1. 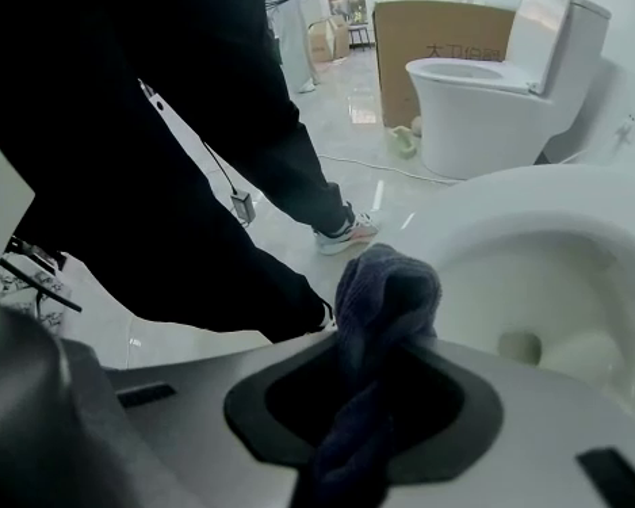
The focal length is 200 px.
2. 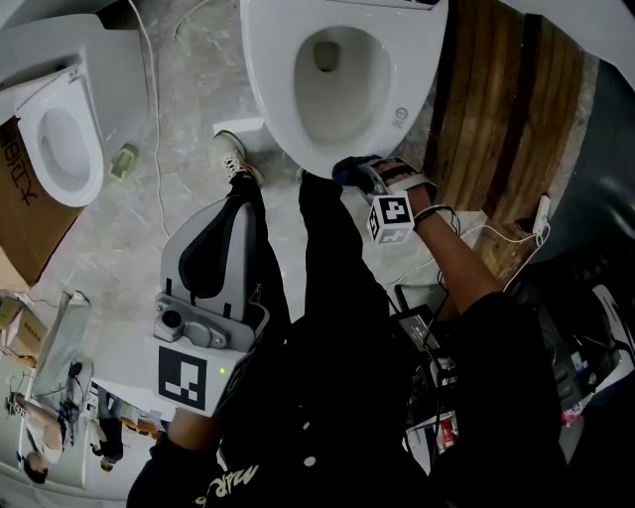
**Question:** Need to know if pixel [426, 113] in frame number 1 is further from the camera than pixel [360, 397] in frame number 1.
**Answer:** Yes

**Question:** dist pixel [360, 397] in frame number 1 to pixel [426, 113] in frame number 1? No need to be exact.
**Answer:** About 81 cm

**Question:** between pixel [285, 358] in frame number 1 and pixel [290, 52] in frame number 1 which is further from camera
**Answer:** Pixel [290, 52] in frame number 1

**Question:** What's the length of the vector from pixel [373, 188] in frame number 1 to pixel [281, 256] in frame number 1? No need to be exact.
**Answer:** About 45 cm

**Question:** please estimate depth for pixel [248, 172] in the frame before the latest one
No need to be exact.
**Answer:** About 37 cm

